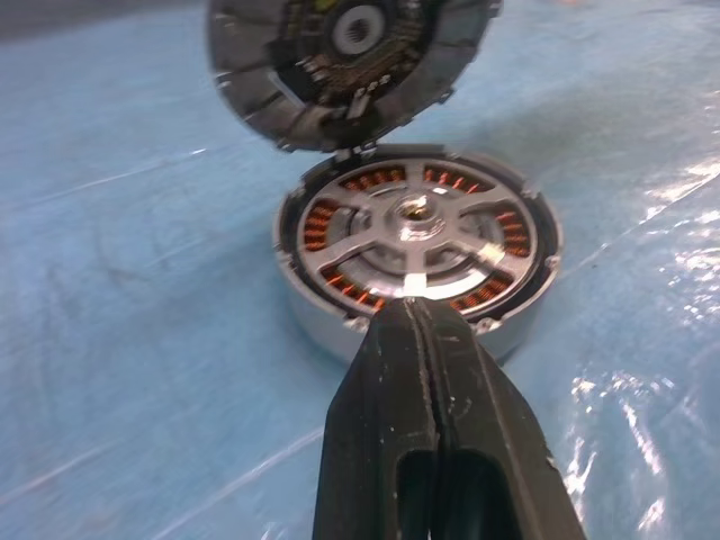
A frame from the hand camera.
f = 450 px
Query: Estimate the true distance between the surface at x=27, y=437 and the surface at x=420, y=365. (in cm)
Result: About 13.6 centimetres, straight-line.
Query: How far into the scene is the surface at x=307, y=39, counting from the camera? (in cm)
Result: Somewhere near 14.2 centimetres.
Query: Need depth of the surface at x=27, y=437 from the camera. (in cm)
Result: Around 13.8 centimetres.
